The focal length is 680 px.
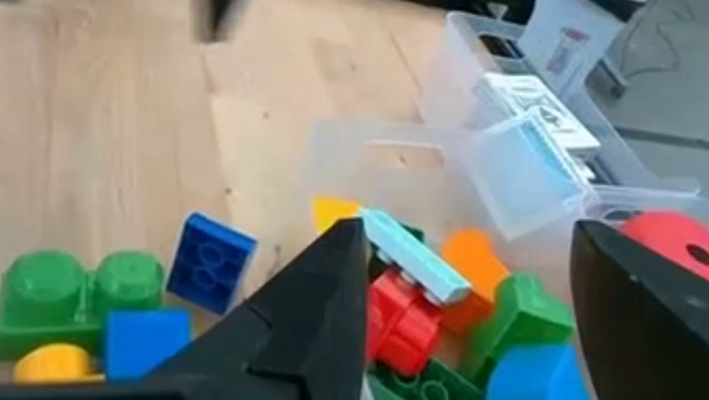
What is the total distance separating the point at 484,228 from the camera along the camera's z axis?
0.450m

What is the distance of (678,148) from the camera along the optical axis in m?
2.778

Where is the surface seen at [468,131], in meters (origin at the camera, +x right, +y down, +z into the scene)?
(0.083, -0.050, 0.489)

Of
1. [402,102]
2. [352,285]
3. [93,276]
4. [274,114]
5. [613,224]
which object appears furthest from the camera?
[402,102]

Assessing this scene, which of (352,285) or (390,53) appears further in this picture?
(390,53)

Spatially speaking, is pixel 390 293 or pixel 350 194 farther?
pixel 350 194

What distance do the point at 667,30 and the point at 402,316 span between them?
13.967 ft

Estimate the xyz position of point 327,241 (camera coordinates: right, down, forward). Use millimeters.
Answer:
(-4, 5, 96)

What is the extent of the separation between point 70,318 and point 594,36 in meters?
2.196

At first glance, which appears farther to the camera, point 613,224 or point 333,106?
point 333,106

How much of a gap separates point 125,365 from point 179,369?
221 millimetres

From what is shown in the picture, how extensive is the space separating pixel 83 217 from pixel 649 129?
285.6cm

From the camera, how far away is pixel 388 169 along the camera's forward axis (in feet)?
1.547

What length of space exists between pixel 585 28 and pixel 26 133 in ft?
6.869

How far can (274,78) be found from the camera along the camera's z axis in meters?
0.503

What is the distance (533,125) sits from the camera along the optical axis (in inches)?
19.25

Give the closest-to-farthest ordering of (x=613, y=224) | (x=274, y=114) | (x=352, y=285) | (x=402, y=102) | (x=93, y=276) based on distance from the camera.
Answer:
(x=352, y=285) → (x=93, y=276) → (x=613, y=224) → (x=274, y=114) → (x=402, y=102)

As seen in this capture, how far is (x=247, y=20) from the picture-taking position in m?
0.549

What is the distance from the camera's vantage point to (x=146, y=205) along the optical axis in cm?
37.2

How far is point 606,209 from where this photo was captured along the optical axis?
1.371ft

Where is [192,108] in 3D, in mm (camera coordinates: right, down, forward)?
(-103, -60, 445)

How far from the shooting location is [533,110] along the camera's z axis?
0.524 meters

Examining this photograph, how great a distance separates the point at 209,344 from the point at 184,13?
1.624ft
